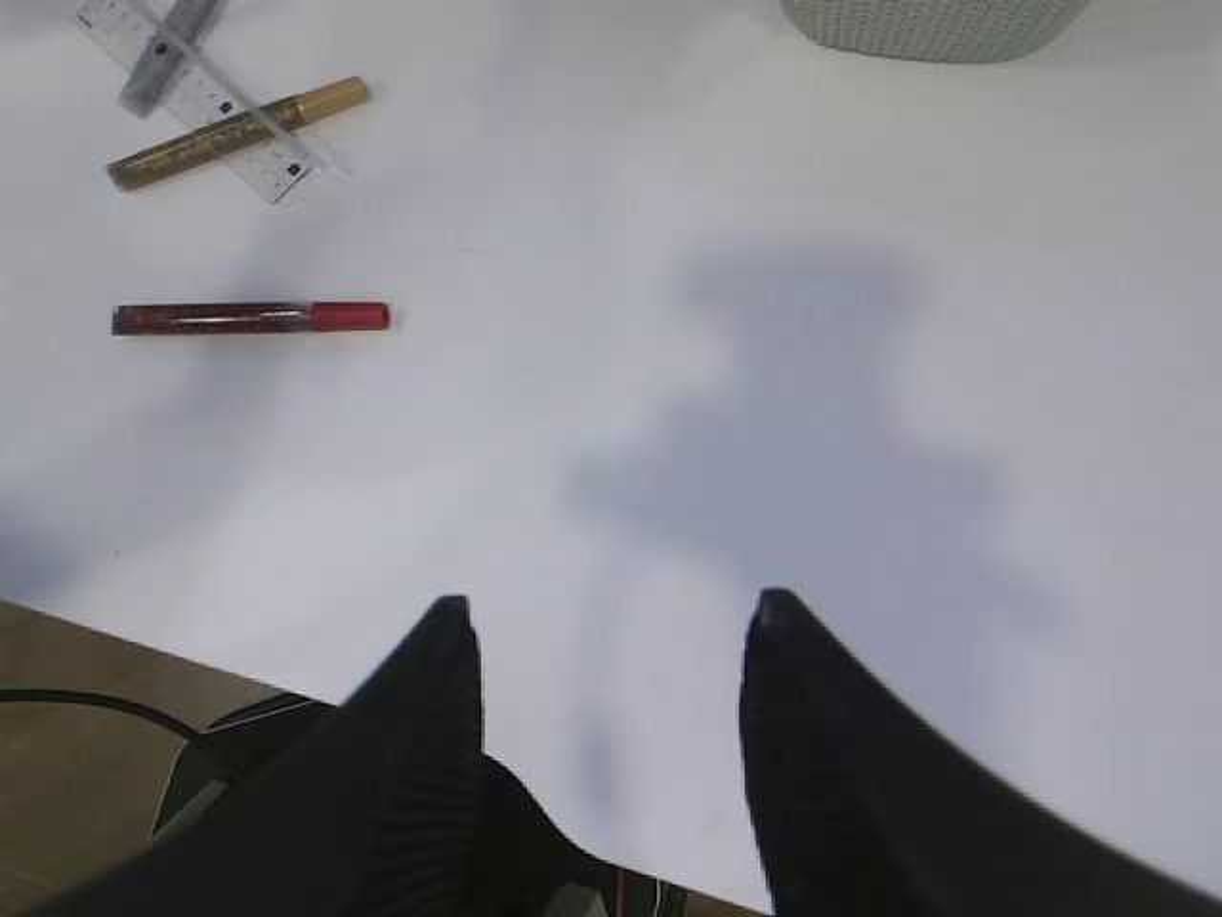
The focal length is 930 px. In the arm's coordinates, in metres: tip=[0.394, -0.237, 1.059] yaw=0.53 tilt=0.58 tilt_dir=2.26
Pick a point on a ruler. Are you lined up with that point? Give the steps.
Ruler: at (287, 161)
Going straight down, the gripper lands at: (664, 579)
Gap right in the image ≈ -0.176 m
Gap up in the image ≈ 0.197 m
Image right, in the arm's axes = (cos(yaw), sin(yaw)) = (cos(0.53), sin(0.53)) = (0.863, 0.506)
Image up, in the arm's axes = (-sin(yaw), cos(yaw)) = (-0.506, 0.863)
Move = gap right × image right + gap up × image up = -0.176 × (0.863, 0.506) + 0.197 × (-0.506, 0.863) = (-0.252, 0.081) m
Target = tip + move = (0.394, -0.237) + (-0.252, 0.081) = (0.142, -0.156) m
Distance to move = √((-0.252)² + 0.081²) = 0.265 m
Lined up (within 0.02 m)? 0.265 ≥ 0.02, so no
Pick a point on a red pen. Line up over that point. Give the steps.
Red pen: at (210, 316)
Going straight down, the gripper lands at: (664, 579)
Gap right in the image ≈ -0.207 m
Gap up in the image ≈ 0.121 m
Image right, in the arm's axes = (cos(yaw), sin(yaw)) = (cos(0.53), sin(0.53)) = (0.863, 0.506)
Image up, in the arm's axes = (-sin(yaw), cos(yaw)) = (-0.506, 0.863)
Move = gap right × image right + gap up × image up = -0.207 × (0.863, 0.506) + 0.121 × (-0.506, 0.863) = (-0.240, 0.000) m
Target = tip + move = (0.394, -0.237) + (-0.240, 0.000) = (0.154, -0.237) m
Distance to move = √((-0.240)² + 0.000²) = 0.240 m
Lined up to begin with (within 0.02 m)? 0.240 ≥ 0.02, so no
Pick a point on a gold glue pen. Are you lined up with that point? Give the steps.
Gold glue pen: at (239, 132)
Going straight down, the gripper lands at: (664, 579)
Gap right in the image ≈ -0.201 m
Gap up in the image ≈ 0.214 m
Image right, in the arm's axes = (cos(yaw), sin(yaw)) = (cos(0.53), sin(0.53)) = (0.863, 0.506)
Image up, in the arm's axes = (-sin(yaw), cos(yaw)) = (-0.506, 0.863)
Move = gap right × image right + gap up × image up = -0.201 × (0.863, 0.506) + 0.214 × (-0.506, 0.863) = (-0.282, 0.083) m
Target = tip + move = (0.394, -0.237) + (-0.282, 0.083) = (0.112, -0.154) m
Distance to move = √((-0.282)² + 0.083²) = 0.294 m
Lined up (within 0.02 m)? 0.294 ≥ 0.02, so no
